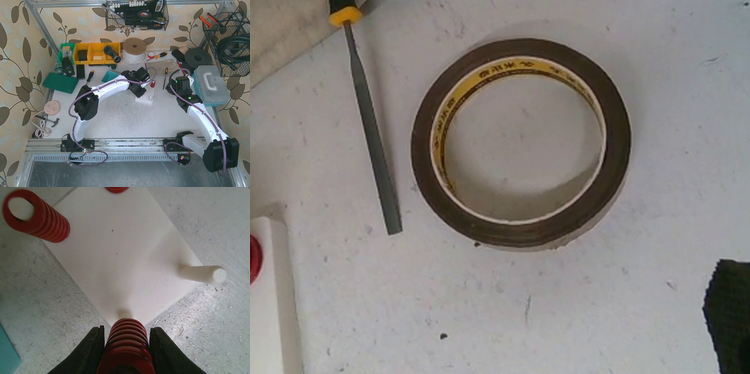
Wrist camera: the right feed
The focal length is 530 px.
In the pointing direction, the distance still to close between the jaws and the tape roll seen at (522, 143) is 15.4 centimetres.
With respect to the gripper tips, the lateral displacement of the tape roll seen at (522, 143) is 3.7 centimetres right.
